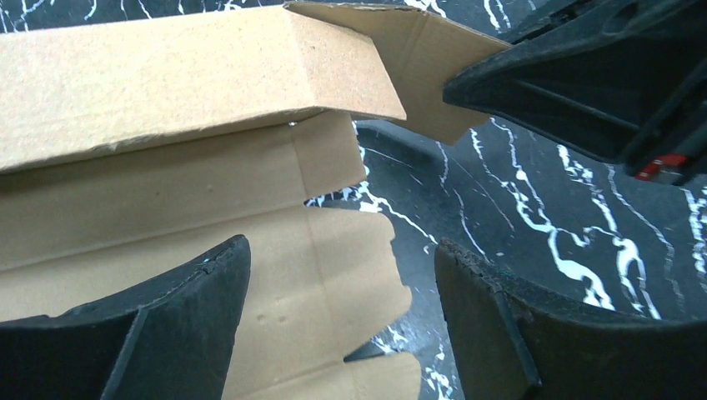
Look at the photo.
The spot at pixel 444,20 — depth? No need to be exact. Tell me briefly.
=> Roughly 144 mm.
Which is closer: the spot at pixel 21,302, the spot at pixel 456,311? Tell me briefly.
=> The spot at pixel 456,311 sits closer.
I want to know how far the spot at pixel 83,127 is from the camera. No need to be exact. Tell me briefly.
=> Depth: 104 mm.
How far away from the viewer does the spot at pixel 392,337 sit? No need to be exact. Tell me briefly.
=> Roughly 204 mm from the viewpoint.
what depth is the spot at pixel 248,266 at
No need to be exact. Tell me briefly.
=> Looks like 151 mm.
Between the spot at pixel 444,20 and the spot at pixel 21,302, what's the distance? No need to be exact. Tell me briefly.
=> roughly 236 mm
